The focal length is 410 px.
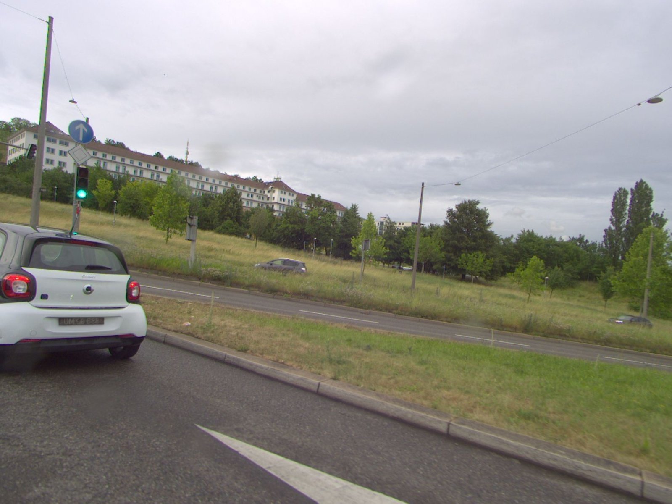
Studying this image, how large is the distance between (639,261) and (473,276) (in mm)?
23711

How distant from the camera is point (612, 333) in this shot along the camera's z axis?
2085cm

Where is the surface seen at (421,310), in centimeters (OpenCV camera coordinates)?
(407, 269, 1963)

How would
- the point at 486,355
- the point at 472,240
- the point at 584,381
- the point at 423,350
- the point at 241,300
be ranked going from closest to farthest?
the point at 584,381 → the point at 423,350 → the point at 486,355 → the point at 241,300 → the point at 472,240

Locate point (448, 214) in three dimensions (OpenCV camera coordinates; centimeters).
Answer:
(2084, -661, 7690)

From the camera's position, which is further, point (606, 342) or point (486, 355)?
point (606, 342)

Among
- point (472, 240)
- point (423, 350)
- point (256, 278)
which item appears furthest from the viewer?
point (472, 240)

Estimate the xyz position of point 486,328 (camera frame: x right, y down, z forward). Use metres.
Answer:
(7.10, 3.48, 19.41)

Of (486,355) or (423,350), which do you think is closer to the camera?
(423,350)

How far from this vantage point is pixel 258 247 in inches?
2502

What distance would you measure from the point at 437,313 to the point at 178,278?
40.4 ft

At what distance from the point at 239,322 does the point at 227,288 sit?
9930 mm

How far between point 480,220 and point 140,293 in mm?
75220

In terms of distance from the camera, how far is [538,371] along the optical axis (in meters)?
8.16

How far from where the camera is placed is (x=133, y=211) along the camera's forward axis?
241ft

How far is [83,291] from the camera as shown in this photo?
4.55 metres

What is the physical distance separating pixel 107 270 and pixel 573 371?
29.2ft

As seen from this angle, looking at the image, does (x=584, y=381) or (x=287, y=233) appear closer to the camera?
(x=584, y=381)

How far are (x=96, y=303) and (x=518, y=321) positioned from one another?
1964cm

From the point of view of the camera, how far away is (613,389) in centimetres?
683

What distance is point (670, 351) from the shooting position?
2066 cm

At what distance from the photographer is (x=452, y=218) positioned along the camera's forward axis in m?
76.9

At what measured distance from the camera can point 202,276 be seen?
756 inches
